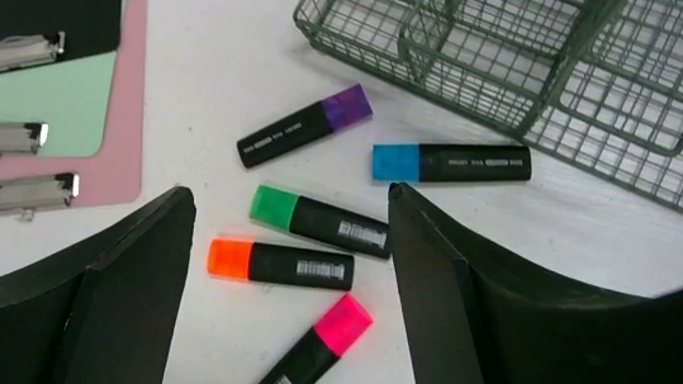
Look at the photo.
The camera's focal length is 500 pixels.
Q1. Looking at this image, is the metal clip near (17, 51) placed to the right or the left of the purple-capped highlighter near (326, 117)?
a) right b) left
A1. b

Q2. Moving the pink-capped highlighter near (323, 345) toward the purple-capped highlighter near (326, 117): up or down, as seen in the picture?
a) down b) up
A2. b

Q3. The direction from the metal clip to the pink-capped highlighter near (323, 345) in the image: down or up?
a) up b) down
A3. b

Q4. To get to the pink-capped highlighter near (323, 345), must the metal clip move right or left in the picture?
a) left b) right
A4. b

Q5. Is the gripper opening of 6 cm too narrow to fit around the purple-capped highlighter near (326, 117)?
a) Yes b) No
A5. b

